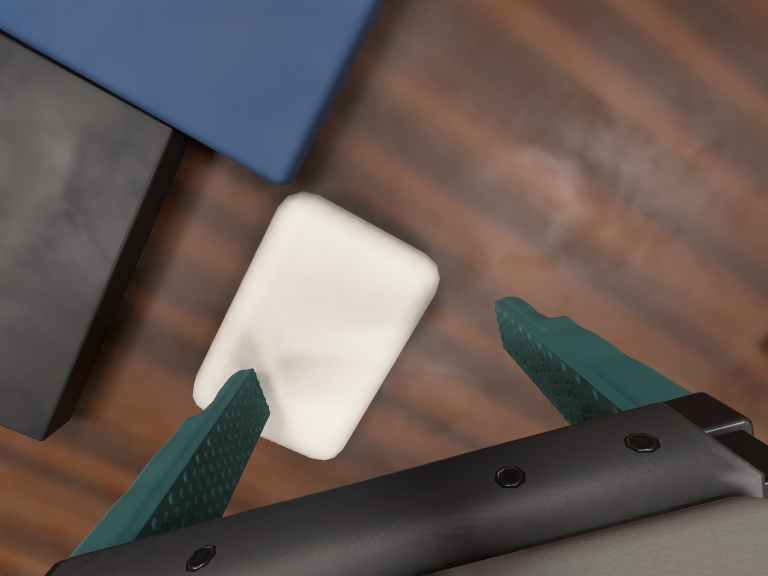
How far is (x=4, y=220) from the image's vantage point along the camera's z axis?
0.18 m

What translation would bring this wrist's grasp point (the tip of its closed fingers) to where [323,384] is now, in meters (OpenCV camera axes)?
(-0.029, 0.017, 0.021)

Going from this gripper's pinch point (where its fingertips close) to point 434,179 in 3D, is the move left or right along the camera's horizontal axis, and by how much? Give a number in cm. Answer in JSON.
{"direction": "right", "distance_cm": 2.8}

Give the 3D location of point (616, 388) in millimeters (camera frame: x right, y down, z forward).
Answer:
(54, 23, 94)

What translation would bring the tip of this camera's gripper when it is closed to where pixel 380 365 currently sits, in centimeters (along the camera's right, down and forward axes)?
(0.0, 0.7, 2.2)

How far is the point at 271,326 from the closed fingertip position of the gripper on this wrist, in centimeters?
5.5

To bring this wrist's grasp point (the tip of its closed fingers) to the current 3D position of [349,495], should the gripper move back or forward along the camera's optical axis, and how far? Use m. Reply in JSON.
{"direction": "back", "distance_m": 0.114}

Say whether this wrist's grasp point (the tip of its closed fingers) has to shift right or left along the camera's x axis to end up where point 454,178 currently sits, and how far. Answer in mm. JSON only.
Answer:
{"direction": "right", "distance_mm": 39}

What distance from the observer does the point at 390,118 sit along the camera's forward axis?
20.3 centimetres

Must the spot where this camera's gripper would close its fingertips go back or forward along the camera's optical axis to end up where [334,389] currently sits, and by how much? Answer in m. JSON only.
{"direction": "forward", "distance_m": 0.022}

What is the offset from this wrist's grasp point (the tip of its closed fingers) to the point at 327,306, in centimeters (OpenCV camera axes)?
(-2.5, -2.3, 1.1)

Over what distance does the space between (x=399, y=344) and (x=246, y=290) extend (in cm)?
8.0

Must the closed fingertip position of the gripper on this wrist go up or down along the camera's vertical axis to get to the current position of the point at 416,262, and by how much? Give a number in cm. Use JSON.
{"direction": "up", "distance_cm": 4.4}

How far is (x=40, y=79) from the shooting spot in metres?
0.17

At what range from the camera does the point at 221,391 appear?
0.535 ft

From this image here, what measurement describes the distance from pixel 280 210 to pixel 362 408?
10.9 centimetres

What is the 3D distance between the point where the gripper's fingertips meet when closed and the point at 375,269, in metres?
0.04

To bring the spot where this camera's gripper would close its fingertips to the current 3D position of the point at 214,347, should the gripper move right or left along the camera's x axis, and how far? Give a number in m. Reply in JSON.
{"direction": "left", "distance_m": 0.083}

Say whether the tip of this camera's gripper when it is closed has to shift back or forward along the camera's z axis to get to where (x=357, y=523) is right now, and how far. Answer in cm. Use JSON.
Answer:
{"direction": "back", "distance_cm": 12.1}

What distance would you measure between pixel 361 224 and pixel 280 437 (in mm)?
118
